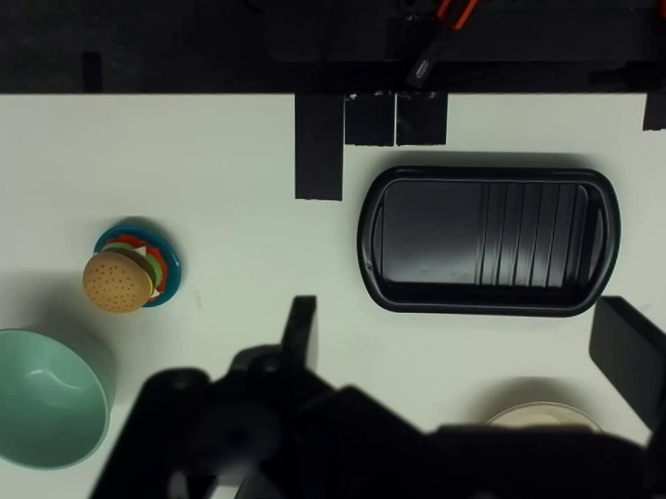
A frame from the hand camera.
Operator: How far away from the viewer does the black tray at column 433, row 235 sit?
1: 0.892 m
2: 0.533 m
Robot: 2
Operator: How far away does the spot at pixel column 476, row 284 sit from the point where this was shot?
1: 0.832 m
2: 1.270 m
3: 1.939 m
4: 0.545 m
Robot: 4
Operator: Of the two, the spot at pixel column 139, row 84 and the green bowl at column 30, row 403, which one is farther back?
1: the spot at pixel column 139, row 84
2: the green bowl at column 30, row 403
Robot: 1
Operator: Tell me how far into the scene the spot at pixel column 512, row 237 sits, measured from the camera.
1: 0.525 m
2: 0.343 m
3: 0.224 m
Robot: 1
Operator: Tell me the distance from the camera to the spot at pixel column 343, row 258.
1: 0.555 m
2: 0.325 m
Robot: 1
